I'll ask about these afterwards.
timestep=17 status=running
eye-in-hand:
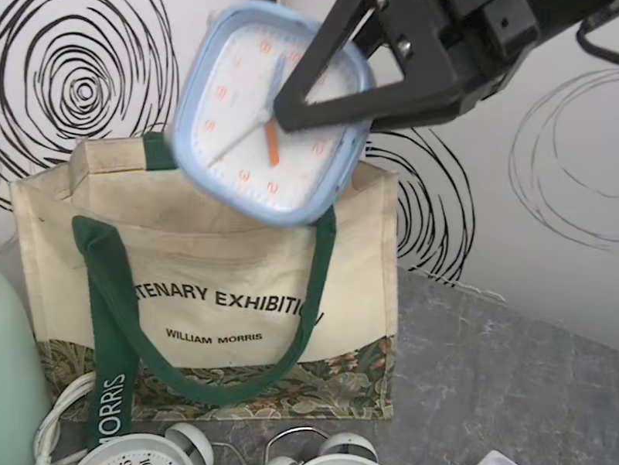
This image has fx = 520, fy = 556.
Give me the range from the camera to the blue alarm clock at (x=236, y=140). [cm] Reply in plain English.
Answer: The blue alarm clock at (x=236, y=140) has a depth from the camera of 23.4 centimetres.
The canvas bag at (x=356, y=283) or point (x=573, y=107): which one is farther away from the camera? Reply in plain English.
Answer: Measured from the camera, the farther of the canvas bag at (x=356, y=283) and point (x=573, y=107) is point (x=573, y=107).
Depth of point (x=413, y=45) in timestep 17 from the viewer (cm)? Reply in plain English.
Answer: Relative to the camera, point (x=413, y=45) in timestep 17 sits at a depth of 20.8 centimetres.
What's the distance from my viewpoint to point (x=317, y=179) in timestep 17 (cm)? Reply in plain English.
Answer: Seen from the camera, point (x=317, y=179) in timestep 17 lies at a depth of 23.6 centimetres.
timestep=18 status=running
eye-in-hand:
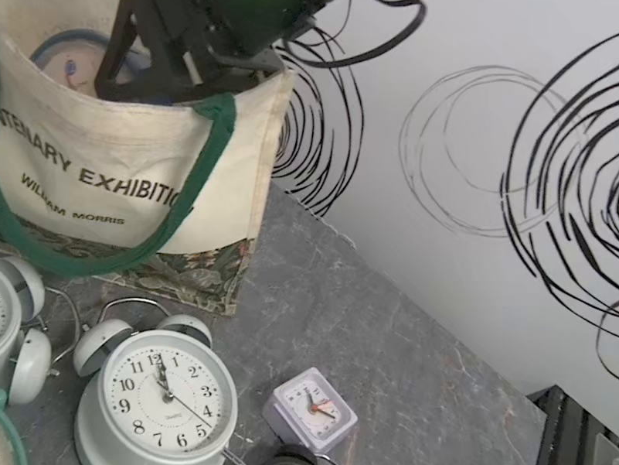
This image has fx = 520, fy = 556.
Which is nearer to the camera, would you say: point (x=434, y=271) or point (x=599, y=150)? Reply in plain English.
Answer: Of the two, point (x=434, y=271) and point (x=599, y=150), the one nearest the camera is point (x=599, y=150).
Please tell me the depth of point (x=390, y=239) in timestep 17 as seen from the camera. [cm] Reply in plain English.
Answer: Point (x=390, y=239) in timestep 17 has a depth from the camera of 43.3 centimetres.
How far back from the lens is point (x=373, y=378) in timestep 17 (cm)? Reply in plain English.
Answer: Point (x=373, y=378) in timestep 17 appears at a camera distance of 49.6 centimetres.
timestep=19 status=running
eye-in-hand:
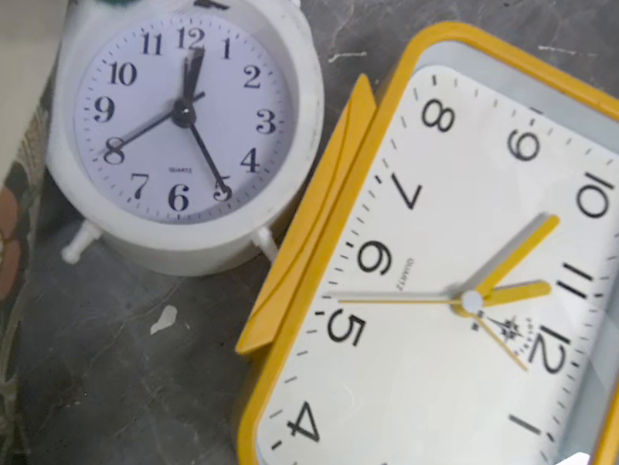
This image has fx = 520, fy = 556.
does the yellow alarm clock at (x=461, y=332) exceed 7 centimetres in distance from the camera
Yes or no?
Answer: Yes.
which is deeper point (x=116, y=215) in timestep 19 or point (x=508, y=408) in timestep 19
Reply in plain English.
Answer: Looking at point (x=116, y=215) in timestep 19 and point (x=508, y=408) in timestep 19, the one further back is point (x=508, y=408) in timestep 19.
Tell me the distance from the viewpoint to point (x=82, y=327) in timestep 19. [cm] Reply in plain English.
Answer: By my estimate, point (x=82, y=327) in timestep 19 is 16.9 centimetres from the camera.
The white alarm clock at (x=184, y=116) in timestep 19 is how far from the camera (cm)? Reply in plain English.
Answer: The distance between the lens and the white alarm clock at (x=184, y=116) in timestep 19 is 15.8 centimetres.
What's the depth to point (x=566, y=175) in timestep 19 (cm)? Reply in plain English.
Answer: In camera coordinates, point (x=566, y=175) in timestep 19 has a depth of 18.0 centimetres.
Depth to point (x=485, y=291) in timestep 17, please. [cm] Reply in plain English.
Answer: Point (x=485, y=291) in timestep 17 lies at roughly 76.3 centimetres from the camera.
